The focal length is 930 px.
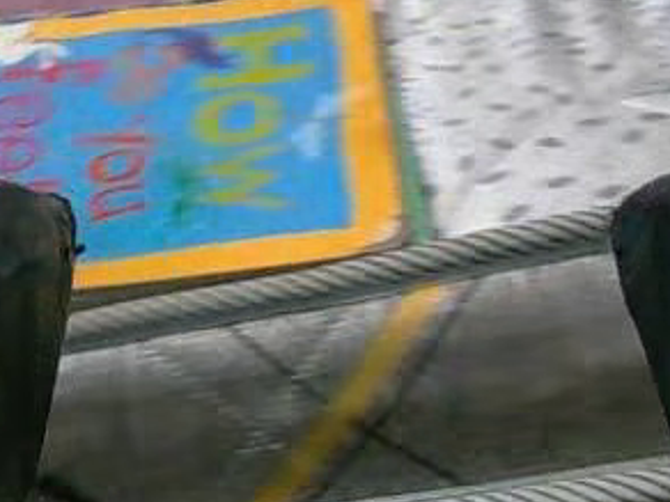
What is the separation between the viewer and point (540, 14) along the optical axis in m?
0.370

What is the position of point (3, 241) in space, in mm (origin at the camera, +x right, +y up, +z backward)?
(-28, 1, -78)

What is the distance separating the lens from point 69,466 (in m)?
0.296

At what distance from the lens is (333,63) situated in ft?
1.172

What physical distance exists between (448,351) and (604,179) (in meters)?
0.071

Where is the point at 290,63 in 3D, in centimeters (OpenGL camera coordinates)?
(-1.8, 7.4, -36.0)

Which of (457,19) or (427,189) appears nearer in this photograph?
(427,189)

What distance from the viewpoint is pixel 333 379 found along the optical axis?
276mm

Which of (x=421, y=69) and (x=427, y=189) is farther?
(x=421, y=69)

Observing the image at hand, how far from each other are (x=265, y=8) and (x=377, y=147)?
110 millimetres

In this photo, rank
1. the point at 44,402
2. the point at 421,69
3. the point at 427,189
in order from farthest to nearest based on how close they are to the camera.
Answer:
1. the point at 421,69
2. the point at 427,189
3. the point at 44,402

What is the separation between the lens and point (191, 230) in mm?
301

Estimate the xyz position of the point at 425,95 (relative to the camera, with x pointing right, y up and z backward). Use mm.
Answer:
(34, 59, -349)

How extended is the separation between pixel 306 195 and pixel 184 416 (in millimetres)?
79

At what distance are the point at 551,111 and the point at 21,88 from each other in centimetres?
20.5

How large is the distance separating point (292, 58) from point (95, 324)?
13.5cm

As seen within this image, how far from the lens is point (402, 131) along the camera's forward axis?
33.0 cm

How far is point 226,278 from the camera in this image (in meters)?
0.288

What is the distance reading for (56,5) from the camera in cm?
44.7

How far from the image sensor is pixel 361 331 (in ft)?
0.902

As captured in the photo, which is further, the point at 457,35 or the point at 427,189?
the point at 457,35

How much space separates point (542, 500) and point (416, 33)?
19.6 centimetres

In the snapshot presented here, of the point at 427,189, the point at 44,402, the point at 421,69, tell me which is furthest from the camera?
the point at 421,69
